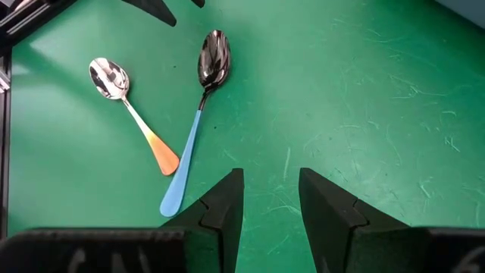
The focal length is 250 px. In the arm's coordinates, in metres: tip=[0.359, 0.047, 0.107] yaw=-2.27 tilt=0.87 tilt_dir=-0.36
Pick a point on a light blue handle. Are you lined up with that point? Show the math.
Light blue handle: at (170, 204)
Going straight down, the gripper lands at: (305, 214)
Error right in the picture ~ -0.129 m
Error up in the picture ~ 0.015 m
Picture right, in the arm's axes = (cos(yaw), sin(yaw)) = (cos(-2.27), sin(-2.27)) = (-0.644, -0.765)
Picture up, in the arm's axes = (-sin(yaw), cos(yaw)) = (0.765, -0.644)
Move = error right * picture right + error up * picture up = -0.129 * (-0.644, -0.765) + 0.015 * (0.765, -0.644) = (0.095, 0.089) m
Goal = tip + move = (0.359, 0.047) + (0.095, 0.089) = (0.454, 0.136) m
Length of the move = sqrt(0.095**2 + 0.089**2) = 0.130 m
Lined up (within 0.02 m)? 0.130 >= 0.02, so no
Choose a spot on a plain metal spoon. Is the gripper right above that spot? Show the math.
Plain metal spoon: at (110, 79)
Going straight down, the gripper lands at: (305, 214)
Error right in the picture ~ -0.216 m
Error up in the picture ~ 0.166 m
Picture right, in the arm's axes = (cos(yaw), sin(yaw)) = (cos(-2.27), sin(-2.27)) = (-0.644, -0.765)
Picture up, in the arm's axes = (-sin(yaw), cos(yaw)) = (0.765, -0.644)
Move = error right * picture right + error up * picture up = -0.216 * (-0.644, -0.765) + 0.166 * (0.765, -0.644) = (0.266, 0.058) m
Goal = tip + move = (0.359, 0.047) + (0.266, 0.058) = (0.625, 0.105) m
Length of the move = sqrt(0.266**2 + 0.058**2) = 0.272 m
Lined up (within 0.02 m)? 0.272 >= 0.02, so no
